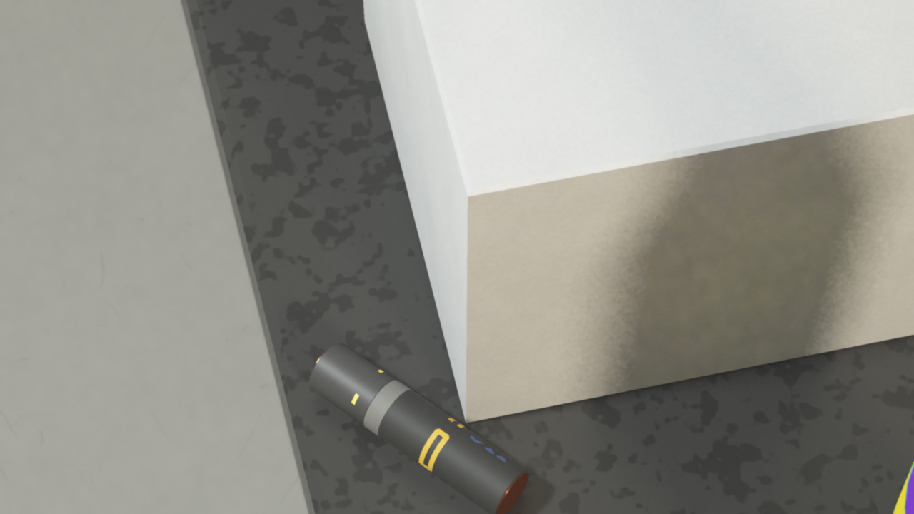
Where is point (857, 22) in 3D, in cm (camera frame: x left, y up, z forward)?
(-6.6, 3.9, 34.6)

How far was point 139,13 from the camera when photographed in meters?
1.326

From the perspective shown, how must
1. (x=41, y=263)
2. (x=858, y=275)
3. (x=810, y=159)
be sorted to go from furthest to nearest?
(x=41, y=263) > (x=858, y=275) > (x=810, y=159)

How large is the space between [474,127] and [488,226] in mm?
16

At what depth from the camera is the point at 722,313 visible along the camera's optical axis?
379mm

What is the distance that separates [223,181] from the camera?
125.8cm

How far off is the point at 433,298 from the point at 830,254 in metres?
0.081

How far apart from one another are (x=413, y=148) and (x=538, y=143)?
0.066 metres

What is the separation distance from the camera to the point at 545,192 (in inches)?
13.09

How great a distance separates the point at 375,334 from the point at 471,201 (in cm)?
8.0

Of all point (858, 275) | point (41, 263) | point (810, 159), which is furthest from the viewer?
point (41, 263)

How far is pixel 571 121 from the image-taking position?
1.100 ft

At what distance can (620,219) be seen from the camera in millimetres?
344

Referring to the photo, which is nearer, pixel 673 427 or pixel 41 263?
pixel 673 427

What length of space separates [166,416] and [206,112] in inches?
8.23

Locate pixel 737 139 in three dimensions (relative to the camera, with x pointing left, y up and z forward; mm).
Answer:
(-44, 19, 333)

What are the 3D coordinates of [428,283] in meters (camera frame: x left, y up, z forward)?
(0.006, -0.005, 0.411)

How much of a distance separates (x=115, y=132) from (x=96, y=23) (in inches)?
3.36

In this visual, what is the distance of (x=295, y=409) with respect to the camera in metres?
0.397

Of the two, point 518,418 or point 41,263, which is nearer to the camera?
point 518,418

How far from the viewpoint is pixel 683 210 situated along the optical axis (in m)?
0.346

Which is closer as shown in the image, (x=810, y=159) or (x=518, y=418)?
(x=810, y=159)

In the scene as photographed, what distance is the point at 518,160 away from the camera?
0.331m
